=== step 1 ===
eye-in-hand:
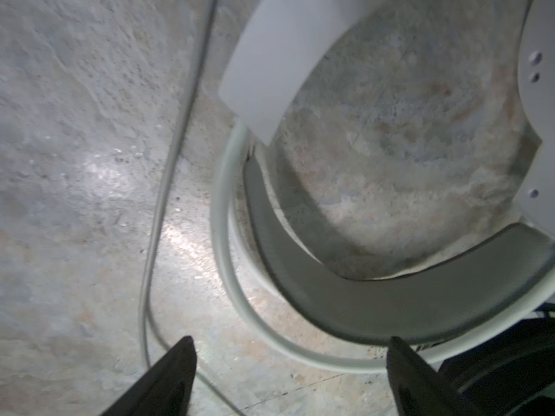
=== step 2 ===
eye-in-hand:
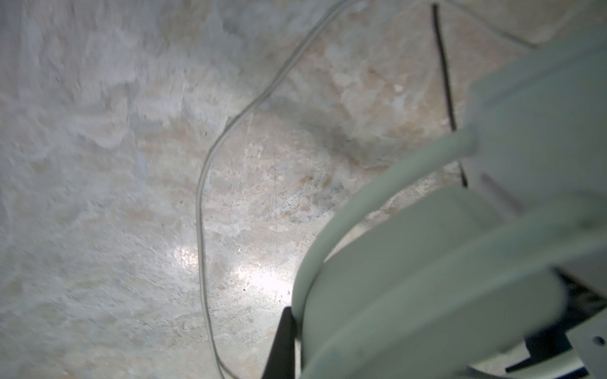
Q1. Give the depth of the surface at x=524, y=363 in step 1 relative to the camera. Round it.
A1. About 6 inches.

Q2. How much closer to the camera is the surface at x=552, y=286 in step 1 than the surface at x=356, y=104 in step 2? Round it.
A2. 3 inches.

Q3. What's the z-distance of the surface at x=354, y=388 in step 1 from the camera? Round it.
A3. About 8 inches.

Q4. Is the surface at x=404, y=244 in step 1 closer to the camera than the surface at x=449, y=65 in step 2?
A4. Yes.

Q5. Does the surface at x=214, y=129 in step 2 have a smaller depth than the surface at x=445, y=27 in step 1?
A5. No.

